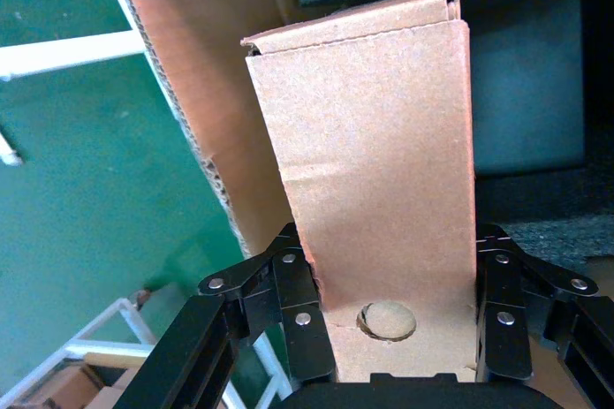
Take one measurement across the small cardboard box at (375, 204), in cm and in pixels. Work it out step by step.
Real span ~ 5.6 cm
Opposite edges: (297, 225), (474, 178)
Span in the image = sqrt((474 - 297)**2 + (225 - 178)**2) = 183 px
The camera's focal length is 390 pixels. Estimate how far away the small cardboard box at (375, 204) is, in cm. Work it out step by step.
Depth = focal length * real span / span in the image = 390 * 5.6 / 183 = 11.9 cm
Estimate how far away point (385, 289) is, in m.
0.131
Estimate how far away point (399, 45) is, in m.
0.094
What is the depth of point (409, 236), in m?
0.120
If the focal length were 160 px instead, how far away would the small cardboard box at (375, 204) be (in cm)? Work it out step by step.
Depth = focal length * real span / span in the image = 160 * 5.6 / 183 = 4.9 cm
